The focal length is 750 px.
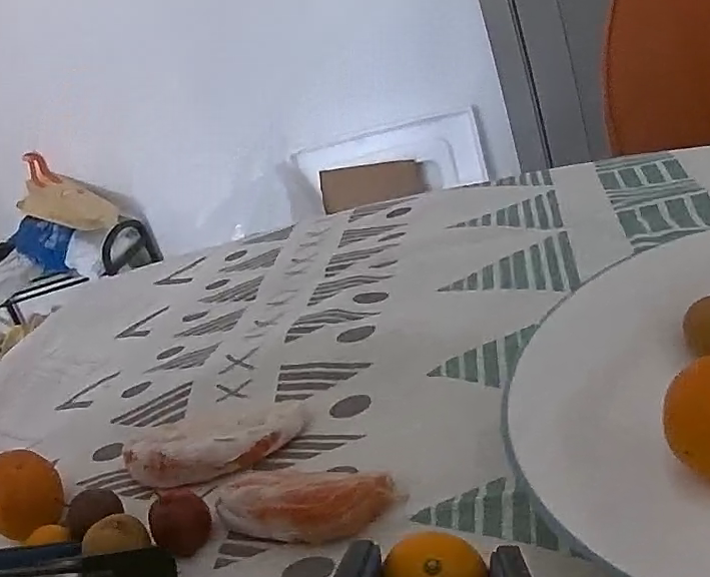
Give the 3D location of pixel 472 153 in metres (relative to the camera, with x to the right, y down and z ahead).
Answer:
(0.263, -0.313, 1.692)

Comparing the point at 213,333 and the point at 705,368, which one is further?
the point at 213,333

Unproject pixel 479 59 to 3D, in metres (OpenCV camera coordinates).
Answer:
(0.267, -0.520, 1.619)

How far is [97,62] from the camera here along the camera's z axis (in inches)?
71.79

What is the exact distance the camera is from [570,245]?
379 mm

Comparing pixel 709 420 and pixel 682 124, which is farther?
pixel 682 124

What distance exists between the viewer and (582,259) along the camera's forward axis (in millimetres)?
363

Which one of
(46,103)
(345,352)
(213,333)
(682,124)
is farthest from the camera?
(46,103)

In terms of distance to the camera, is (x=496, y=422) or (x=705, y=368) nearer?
(x=705, y=368)

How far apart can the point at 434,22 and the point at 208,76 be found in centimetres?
56.3

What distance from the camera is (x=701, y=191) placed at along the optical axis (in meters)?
0.39

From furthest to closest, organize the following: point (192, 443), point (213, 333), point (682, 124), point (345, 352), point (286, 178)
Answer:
point (286, 178) → point (682, 124) → point (213, 333) → point (345, 352) → point (192, 443)

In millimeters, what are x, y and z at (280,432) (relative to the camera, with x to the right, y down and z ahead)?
(-30, 57, 298)

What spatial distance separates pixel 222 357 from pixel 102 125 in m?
1.71

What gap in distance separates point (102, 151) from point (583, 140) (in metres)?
1.23

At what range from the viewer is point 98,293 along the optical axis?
611 mm

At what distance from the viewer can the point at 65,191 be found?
1.89 m

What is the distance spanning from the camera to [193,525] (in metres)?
0.26

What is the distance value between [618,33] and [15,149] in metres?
1.82

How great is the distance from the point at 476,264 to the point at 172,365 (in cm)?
17.3

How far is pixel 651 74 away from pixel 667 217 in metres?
0.32

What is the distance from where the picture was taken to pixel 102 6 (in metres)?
1.75

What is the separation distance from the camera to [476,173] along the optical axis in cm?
170.2
